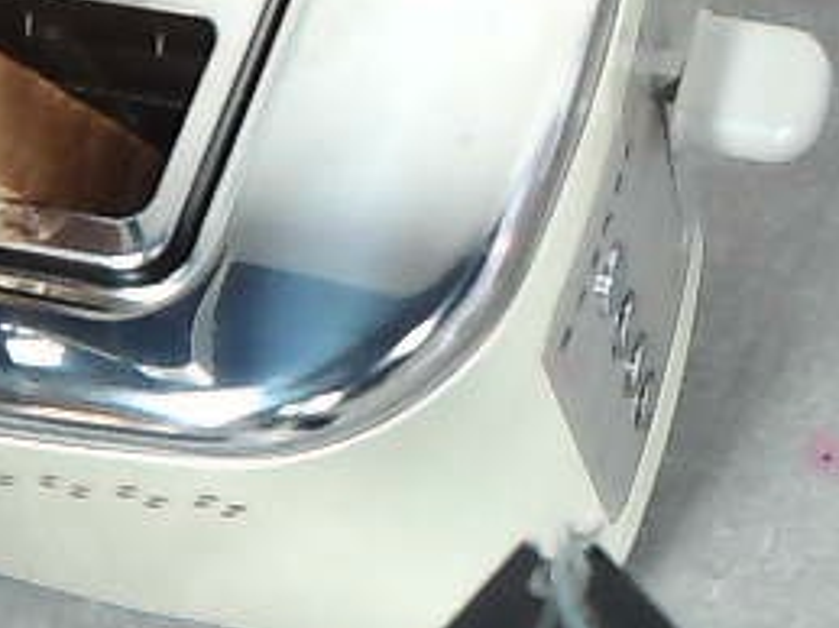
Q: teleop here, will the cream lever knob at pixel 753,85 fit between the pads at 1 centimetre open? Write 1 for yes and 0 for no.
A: 0
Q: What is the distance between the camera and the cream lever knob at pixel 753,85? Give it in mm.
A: 272 millimetres
